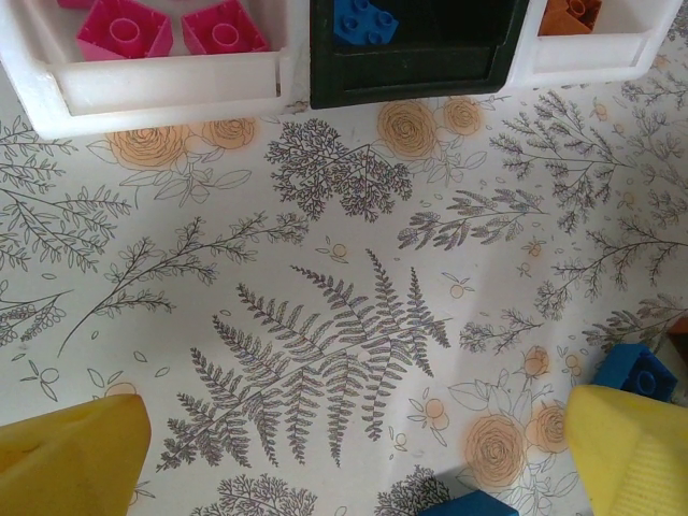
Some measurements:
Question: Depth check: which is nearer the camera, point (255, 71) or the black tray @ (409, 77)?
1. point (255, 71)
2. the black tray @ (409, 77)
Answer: 1

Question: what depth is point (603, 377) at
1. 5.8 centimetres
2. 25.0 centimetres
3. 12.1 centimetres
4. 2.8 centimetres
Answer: 2

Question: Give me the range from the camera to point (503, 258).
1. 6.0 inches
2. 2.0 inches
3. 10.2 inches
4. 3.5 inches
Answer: 3

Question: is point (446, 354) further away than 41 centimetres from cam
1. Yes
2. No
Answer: 2

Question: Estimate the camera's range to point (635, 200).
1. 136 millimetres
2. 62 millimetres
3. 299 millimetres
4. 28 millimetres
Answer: 3

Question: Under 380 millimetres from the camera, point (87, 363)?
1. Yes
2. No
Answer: 1

